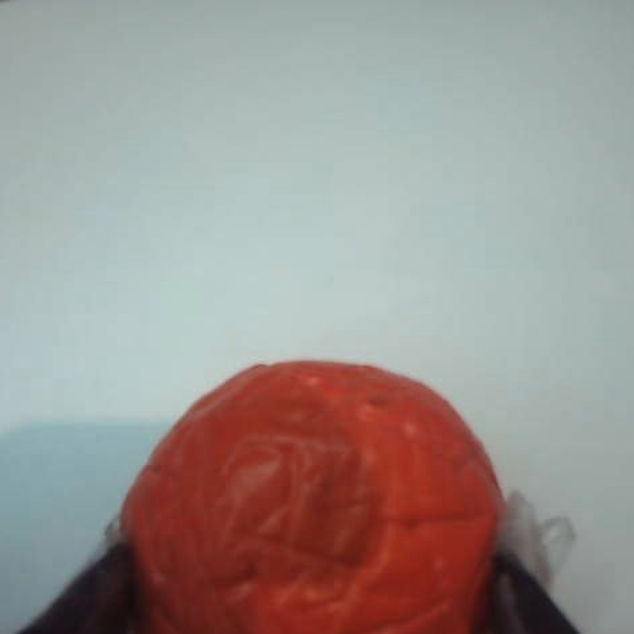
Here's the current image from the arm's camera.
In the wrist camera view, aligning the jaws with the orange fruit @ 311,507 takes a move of 0.2 cm to the right and 1.9 cm up.
